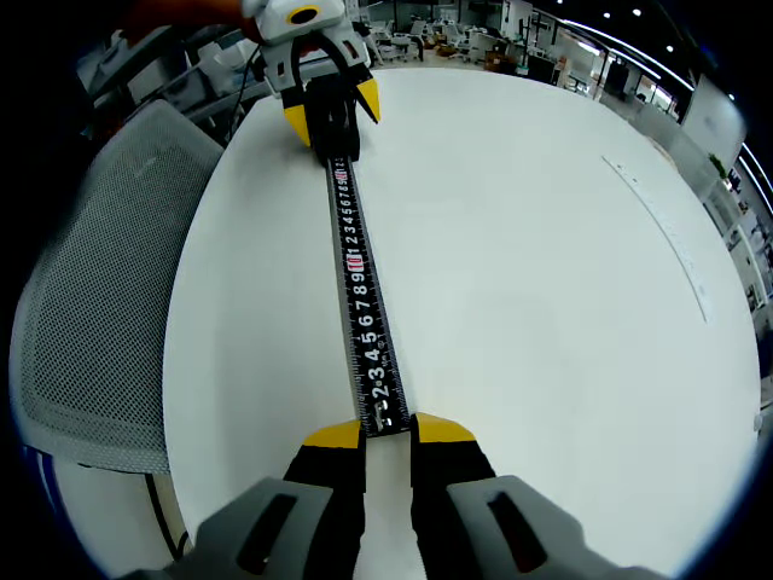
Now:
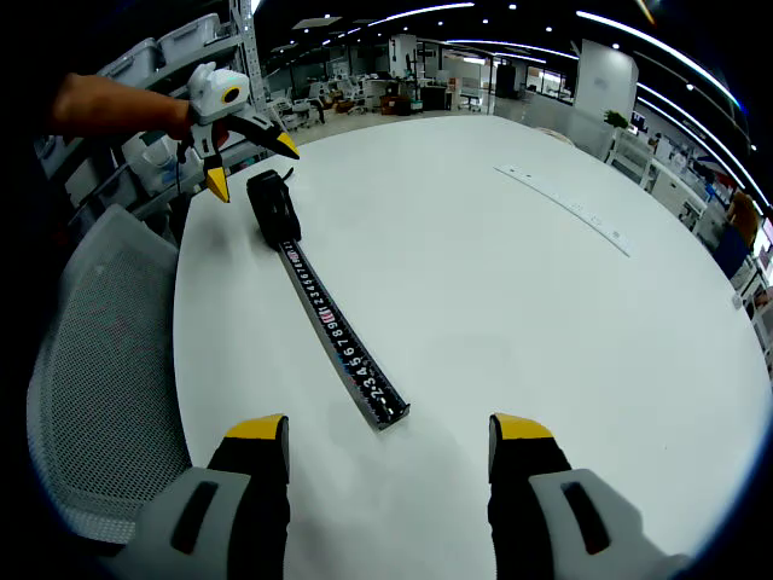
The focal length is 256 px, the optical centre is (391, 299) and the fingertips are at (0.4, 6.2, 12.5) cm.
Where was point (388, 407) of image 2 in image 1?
[387, 416]
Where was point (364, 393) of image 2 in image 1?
[364, 386]
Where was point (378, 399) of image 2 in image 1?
[379, 401]
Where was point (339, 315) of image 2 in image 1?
[371, 267]
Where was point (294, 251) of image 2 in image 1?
[344, 171]
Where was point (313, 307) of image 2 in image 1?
[342, 246]
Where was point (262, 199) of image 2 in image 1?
[319, 106]
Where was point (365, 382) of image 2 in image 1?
[371, 371]
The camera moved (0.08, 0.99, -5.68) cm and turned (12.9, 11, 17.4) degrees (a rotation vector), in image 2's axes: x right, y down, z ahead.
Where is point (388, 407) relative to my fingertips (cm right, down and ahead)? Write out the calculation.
Same point in image 1: (387, 416)
Lens distortion: small
Without the rotation = (387, 416) rotated by (-12.9, -11, -17.4) degrees = (384, 499)
Shift in y = 499 - 407 = 92 px
Pixels from centre = 499 - 299 = 200 px
Depth = (focal length * move down - pixels from centre * move ahead) / shift = (256 * 0.99 - 200 * (-5.68)) / 92 = (253.44 - (-1136)) / 92 = 1389.44 / 92 = 15.1 cm
Right of the camera ≈ -0.2 cm
Down from the camera ≈ 6.8 cm
Offset = (right, down, depth) - fingertips = (-0.2, 6.8, 15.1) - (0.4, 6.2, 12.5) = (-0.6, 0.6, 2.6) cm
Would closing now pinch that exact spot? no
